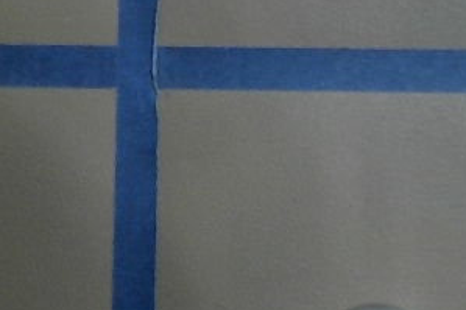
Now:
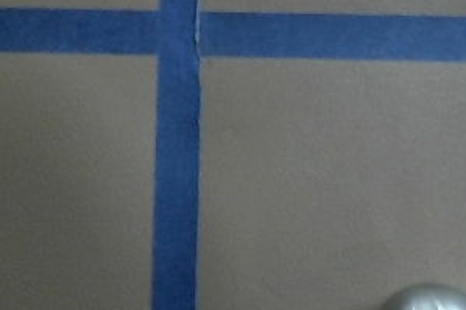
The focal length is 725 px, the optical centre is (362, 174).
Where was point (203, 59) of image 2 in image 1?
[160, 92]
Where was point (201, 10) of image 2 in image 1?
[158, 45]
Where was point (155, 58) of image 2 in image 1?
[114, 91]
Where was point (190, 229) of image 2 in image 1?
[149, 254]
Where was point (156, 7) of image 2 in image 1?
[115, 42]
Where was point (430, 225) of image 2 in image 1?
[378, 247]
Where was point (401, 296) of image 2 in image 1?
out of view
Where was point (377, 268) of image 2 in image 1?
[328, 289]
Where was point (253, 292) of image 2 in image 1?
out of view
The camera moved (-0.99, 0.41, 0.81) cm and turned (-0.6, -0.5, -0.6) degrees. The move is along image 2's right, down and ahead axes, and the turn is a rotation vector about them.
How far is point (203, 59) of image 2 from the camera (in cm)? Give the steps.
In image 1: (160, 92)
Lens distortion: small
Without the rotation = (160, 92) rotated by (0.6, 0.5, 0.6) degrees = (167, 82)
Disparity in x = 167 - 203 = -36 px
Pixels from centre = 167 - 362 = -195 px
Depth = (focal length × move right - pixels from centre × move ahead) / disparity = (725 × (-0.99) - (-195) × 0.81) / (-36) = (-717.75 - (-157.95)) / (-36) = -559.8 / (-36) = 15.5 cm
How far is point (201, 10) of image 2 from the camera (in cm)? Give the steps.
In image 1: (158, 45)
Lens distortion: small
Without the rotation = (158, 45) rotated by (0.6, 0.5, 0.6) degrees = (166, 35)
Disparity in x = 166 - 201 = -35 px
Pixels from centre = 166 - 362 = -196 px
Depth = (focal length × move right - pixels from centre × move ahead) / disparity = (725 × (-0.99) - (-196) × 0.81) / (-35) = (-717.75 - (-158.76)) / (-35) = -558.99 / (-35) = 16.0 cm
